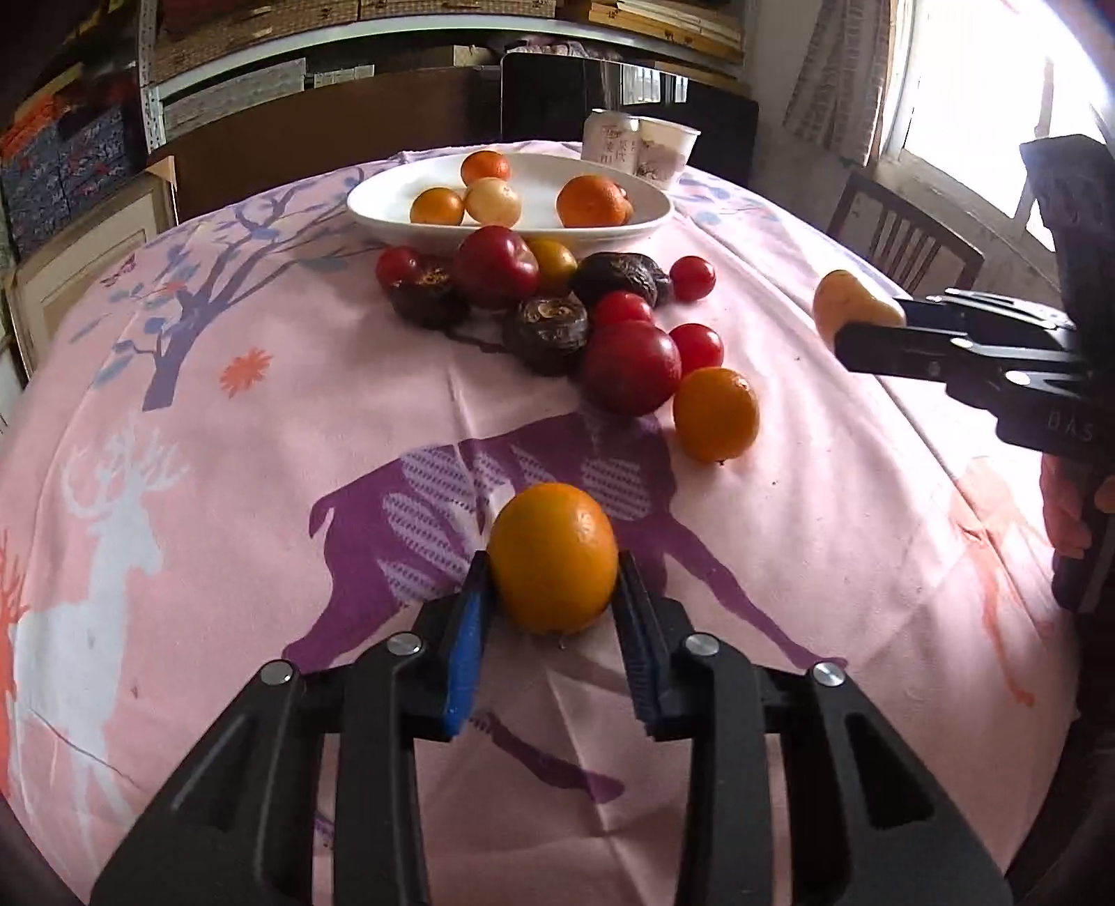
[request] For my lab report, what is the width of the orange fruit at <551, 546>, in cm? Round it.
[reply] 3
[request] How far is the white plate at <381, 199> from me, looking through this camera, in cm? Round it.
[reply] 29
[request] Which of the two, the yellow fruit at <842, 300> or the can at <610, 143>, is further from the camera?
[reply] can
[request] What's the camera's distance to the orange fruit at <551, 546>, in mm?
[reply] 101
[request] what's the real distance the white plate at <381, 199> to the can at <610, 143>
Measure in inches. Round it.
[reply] 10
